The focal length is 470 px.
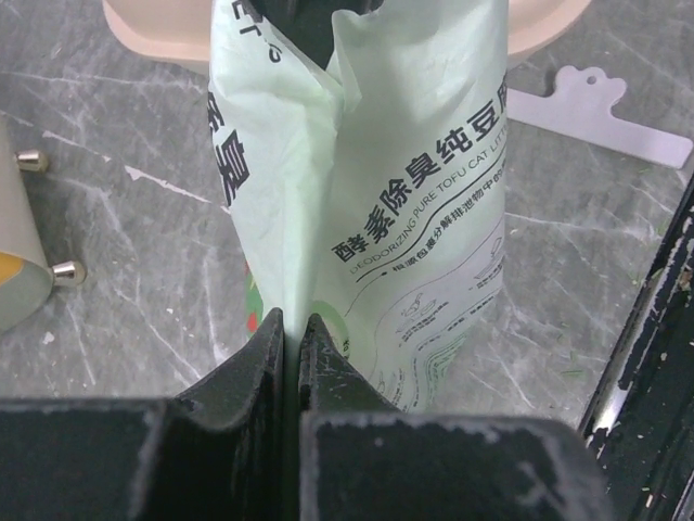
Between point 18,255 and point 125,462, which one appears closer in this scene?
point 125,462

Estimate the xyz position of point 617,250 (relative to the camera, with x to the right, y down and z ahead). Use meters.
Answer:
(0.185, -0.007, 0.331)

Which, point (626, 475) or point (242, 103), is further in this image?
point (626, 475)

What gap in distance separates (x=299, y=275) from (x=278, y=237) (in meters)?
0.02

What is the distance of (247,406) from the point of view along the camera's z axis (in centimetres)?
7.3

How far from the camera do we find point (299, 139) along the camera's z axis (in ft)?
0.44

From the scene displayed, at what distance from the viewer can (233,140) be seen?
0.517ft

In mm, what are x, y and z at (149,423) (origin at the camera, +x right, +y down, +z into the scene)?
(-14, 12, 33)

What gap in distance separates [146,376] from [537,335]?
0.32m

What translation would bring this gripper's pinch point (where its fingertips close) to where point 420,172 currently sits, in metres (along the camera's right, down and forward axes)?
(0.042, -0.051, 0.025)

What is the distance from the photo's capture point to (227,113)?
156mm

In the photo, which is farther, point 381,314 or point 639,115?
point 639,115

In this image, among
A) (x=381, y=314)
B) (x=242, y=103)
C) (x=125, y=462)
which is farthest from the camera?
(x=381, y=314)

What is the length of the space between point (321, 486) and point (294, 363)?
74 millimetres

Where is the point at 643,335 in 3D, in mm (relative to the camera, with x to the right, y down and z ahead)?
(196, 50, 320)

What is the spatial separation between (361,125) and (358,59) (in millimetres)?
20

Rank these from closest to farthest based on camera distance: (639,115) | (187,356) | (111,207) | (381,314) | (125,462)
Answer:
1. (125,462)
2. (381,314)
3. (639,115)
4. (187,356)
5. (111,207)

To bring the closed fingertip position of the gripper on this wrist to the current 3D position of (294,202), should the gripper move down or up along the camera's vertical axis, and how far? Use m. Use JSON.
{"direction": "up", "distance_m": 0.035}

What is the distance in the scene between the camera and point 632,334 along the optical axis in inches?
12.67

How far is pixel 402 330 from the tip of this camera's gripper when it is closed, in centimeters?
8.1

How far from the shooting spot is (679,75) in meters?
0.34

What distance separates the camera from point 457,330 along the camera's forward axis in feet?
0.79

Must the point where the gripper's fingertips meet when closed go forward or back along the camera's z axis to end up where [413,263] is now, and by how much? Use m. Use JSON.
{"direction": "forward", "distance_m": 0.046}

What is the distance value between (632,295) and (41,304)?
0.47 meters

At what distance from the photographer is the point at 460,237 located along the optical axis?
19.6cm

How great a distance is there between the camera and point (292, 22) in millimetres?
140
